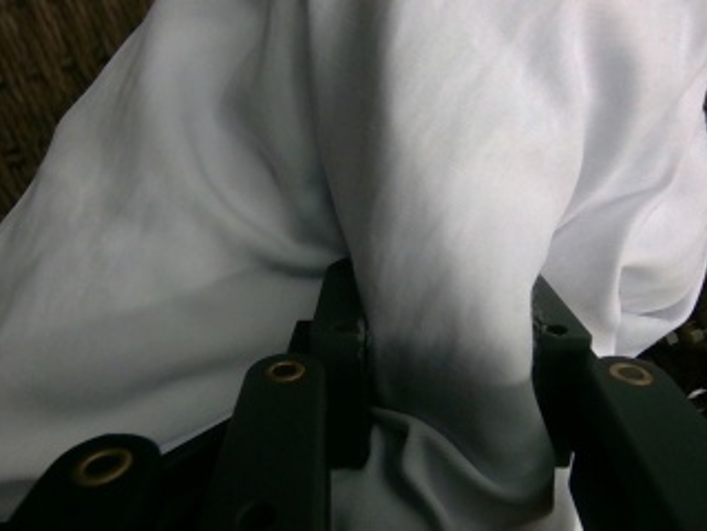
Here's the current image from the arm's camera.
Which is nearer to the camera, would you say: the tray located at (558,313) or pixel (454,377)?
I can't find the tray in this picture.
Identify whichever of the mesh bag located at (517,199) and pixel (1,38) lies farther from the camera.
I don't see the mesh bag anywhere in the frame.
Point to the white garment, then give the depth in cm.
(193,222), 9.6cm
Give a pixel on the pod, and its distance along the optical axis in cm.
I can't find the pod in this picture.
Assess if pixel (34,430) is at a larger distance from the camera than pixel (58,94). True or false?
False.
